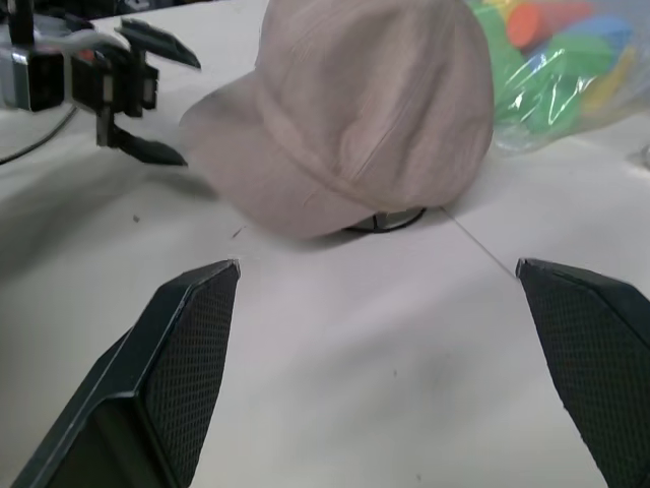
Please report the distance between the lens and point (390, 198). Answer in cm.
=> About 28.8 centimeters
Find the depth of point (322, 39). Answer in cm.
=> About 24.1 centimeters
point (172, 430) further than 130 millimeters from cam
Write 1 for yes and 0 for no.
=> 0
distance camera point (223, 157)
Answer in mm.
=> About 290 millimeters
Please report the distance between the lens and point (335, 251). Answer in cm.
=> About 32.9 centimeters
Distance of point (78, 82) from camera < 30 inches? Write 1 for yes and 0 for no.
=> 1
